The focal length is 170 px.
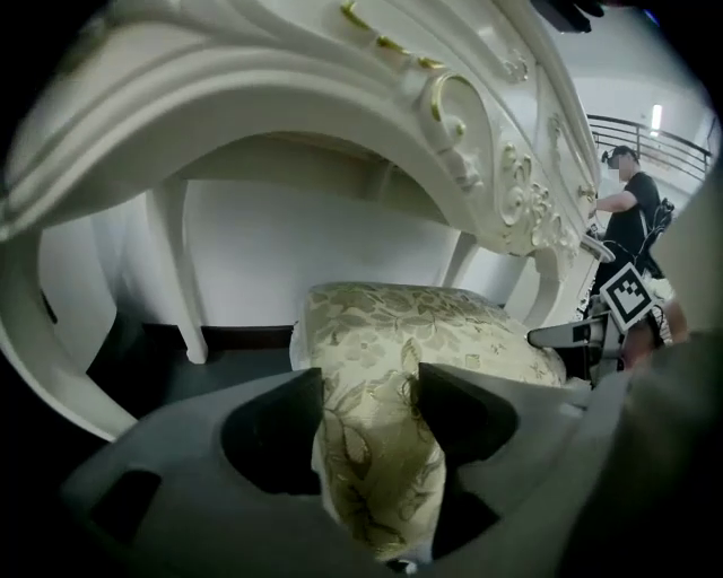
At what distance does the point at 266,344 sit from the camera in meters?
0.550

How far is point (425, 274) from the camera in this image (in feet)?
2.276

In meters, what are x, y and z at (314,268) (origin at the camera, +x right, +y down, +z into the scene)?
(-0.151, -0.058, 0.501)

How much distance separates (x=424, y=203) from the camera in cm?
52.2

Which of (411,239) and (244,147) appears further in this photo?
(411,239)

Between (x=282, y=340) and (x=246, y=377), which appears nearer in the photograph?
(x=246, y=377)

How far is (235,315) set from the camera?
0.468 metres

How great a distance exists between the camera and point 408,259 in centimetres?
61.8

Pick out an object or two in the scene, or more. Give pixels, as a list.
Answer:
- stool [429,329]
- person [627,208]
- white carved dressing table [338,102]
- table leg [182,271]

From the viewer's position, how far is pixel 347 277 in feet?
1.838

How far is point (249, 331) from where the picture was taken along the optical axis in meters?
0.505

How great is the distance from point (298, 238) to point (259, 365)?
43.4 centimetres

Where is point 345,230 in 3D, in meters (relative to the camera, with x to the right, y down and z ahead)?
(-0.057, -0.165, 0.481)

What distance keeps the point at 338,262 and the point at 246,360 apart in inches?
18.01

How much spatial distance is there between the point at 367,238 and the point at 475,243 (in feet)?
1.328

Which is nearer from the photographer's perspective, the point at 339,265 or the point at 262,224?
the point at 262,224

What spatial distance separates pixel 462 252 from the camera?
0.607 metres

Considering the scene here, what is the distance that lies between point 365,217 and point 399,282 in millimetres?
292
